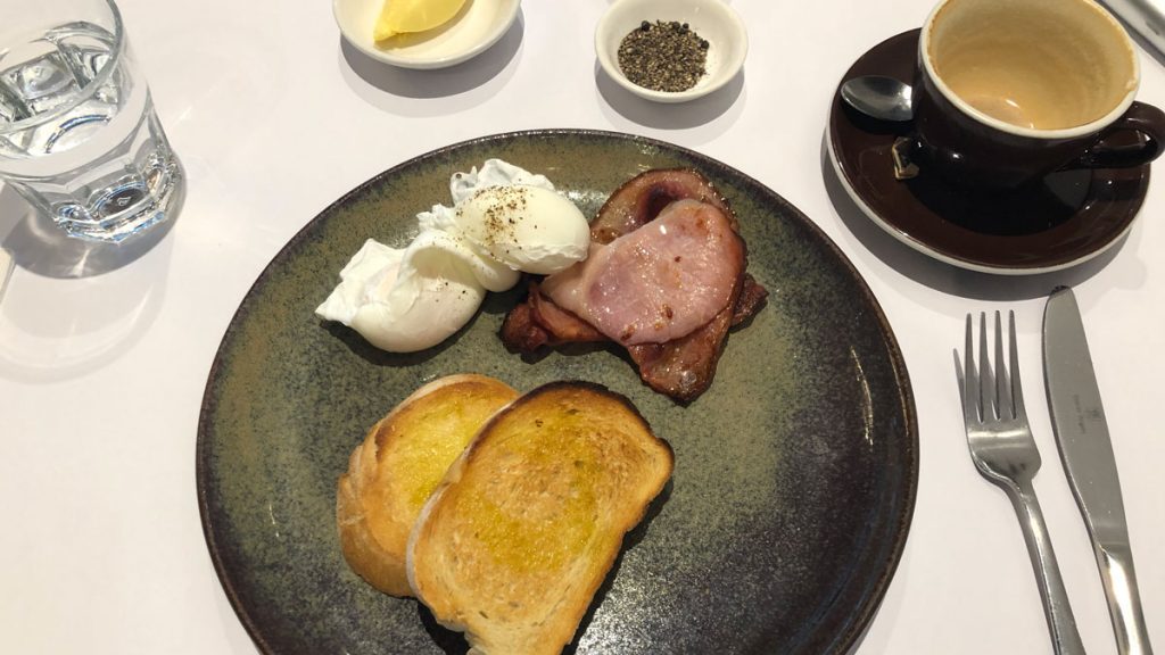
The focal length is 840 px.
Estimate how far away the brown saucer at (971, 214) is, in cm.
36.3
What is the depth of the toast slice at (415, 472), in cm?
31.1
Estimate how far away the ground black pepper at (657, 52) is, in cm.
42.8
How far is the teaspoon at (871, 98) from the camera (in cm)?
38.7
